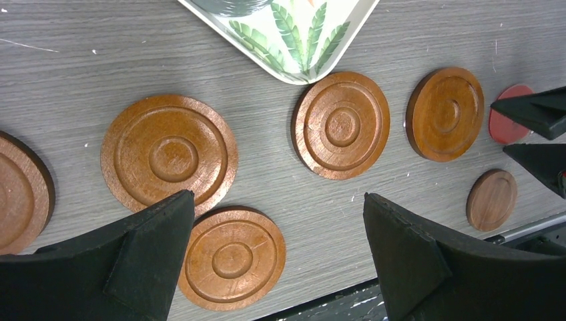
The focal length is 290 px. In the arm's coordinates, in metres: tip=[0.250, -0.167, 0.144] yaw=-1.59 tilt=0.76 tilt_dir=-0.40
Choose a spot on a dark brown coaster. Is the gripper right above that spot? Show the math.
Dark brown coaster: pixel (26, 182)
Where the gripper would land: (234, 159)
Offset right in the picture ≈ -0.157 m
Offset up in the picture ≈ -0.009 m
Picture right, in the arm's axes = (cos(yaw), sin(yaw)) = (cos(-1.59), sin(-1.59)) = (-0.019, -1.000)
Picture up, in the arm's axes = (-sin(yaw), cos(yaw)) = (1.000, -0.019)
Move = offset right × picture right + offset up × picture up = -0.157 × (-0.019, -1.000) + (-0.009) × (1.000, -0.019) = (-0.006, 0.157) m
Goal = tip + move = (0.250, -0.167) + (-0.006, 0.157) = (0.244, -0.010) m
Length of the move = √((-0.006)² + 0.157²) = 0.157 m
Lined up (within 0.02 m)? 0.157 ≥ 0.02, so no
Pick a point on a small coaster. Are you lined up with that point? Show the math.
Small coaster: pixel (444, 110)
Where the gripper would land: (234, 159)
Offset right in the picture ≈ 0.246 m
Offset up in the picture ≈ 0.045 m
Picture right, in the arm's axes = (cos(yaw), sin(yaw)) = (cos(-1.59), sin(-1.59)) = (-0.019, -1.000)
Picture up, in the arm's axes = (-sin(yaw), cos(yaw)) = (1.000, -0.019)
Move = offset right × picture right + offset up × picture up = 0.246 × (-0.019, -1.000) + 0.045 × (1.000, -0.019) = (0.040, -0.247) m
Goal = tip + move = (0.250, -0.167) + (0.040, -0.247) = (0.290, -0.414) m
Length of the move = √(0.040² + (-0.247)²) = 0.250 m
Lined up (within 0.02 m)? 0.250 ≥ 0.02, so no
